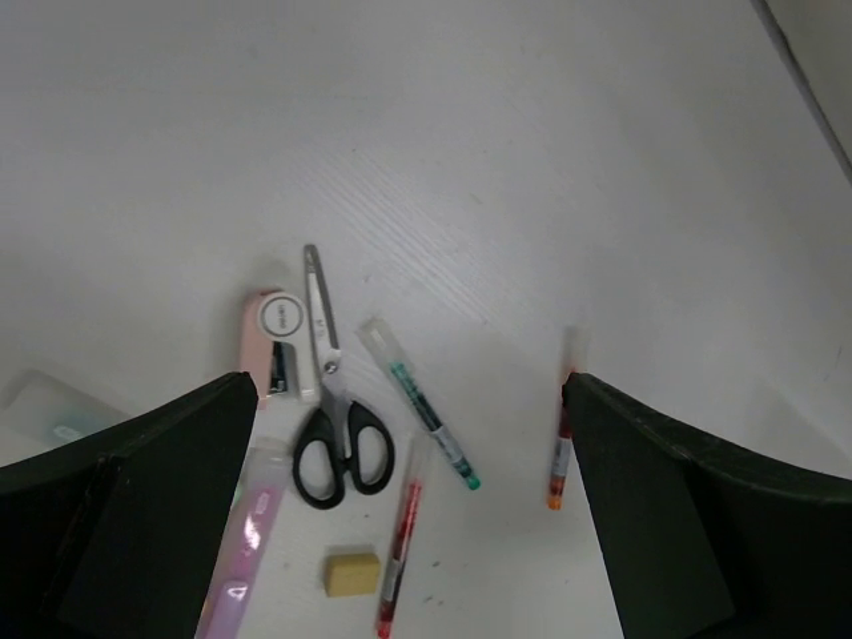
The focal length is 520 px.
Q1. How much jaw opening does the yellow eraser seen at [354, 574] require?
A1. 2.4 centimetres

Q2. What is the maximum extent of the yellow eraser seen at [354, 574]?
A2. 3.4 centimetres

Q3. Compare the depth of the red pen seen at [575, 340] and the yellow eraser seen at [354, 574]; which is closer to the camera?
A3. The yellow eraser

